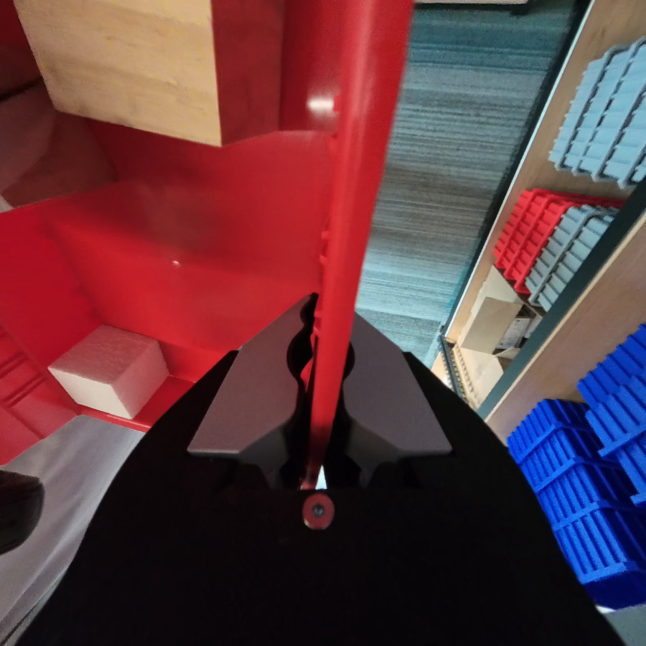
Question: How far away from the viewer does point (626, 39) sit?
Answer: Roughly 0.719 meters

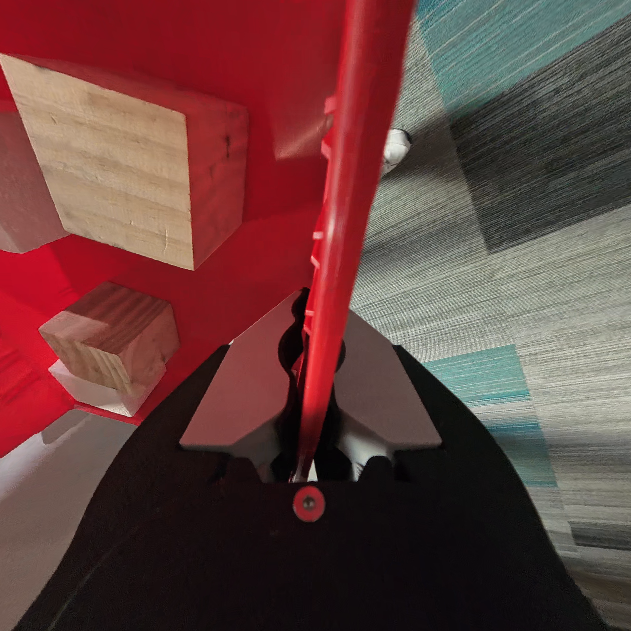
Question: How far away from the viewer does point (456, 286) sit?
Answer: Roughly 1.080 meters

